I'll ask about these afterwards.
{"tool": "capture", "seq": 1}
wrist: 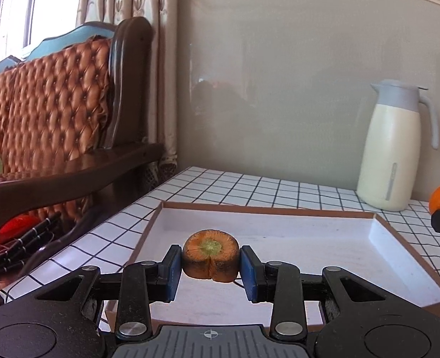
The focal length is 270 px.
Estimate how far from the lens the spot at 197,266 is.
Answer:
13.5 cm
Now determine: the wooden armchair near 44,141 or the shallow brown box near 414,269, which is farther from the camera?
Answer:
the wooden armchair
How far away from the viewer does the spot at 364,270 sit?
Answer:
30.3 cm
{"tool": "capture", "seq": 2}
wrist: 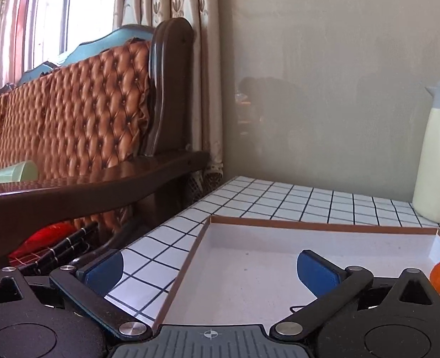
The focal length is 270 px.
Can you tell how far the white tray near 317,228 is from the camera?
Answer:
31.6 cm
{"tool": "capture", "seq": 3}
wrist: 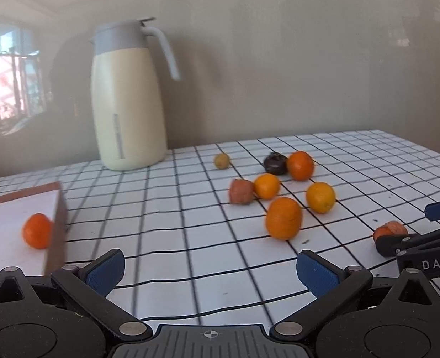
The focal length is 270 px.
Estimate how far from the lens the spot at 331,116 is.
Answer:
66.2 cm
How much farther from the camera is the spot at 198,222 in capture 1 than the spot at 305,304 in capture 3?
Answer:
20.6 cm
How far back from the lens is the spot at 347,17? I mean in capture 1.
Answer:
53.2 cm
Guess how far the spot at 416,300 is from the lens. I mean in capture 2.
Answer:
6.9 cm
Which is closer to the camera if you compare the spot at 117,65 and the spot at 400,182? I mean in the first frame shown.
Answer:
the spot at 400,182
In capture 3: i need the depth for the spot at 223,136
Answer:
62.8 cm
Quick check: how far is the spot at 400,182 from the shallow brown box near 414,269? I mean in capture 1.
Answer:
27.4 cm
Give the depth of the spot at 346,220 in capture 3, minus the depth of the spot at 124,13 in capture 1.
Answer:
-34.3 cm
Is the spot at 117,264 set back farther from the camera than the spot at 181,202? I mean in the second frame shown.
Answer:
nope
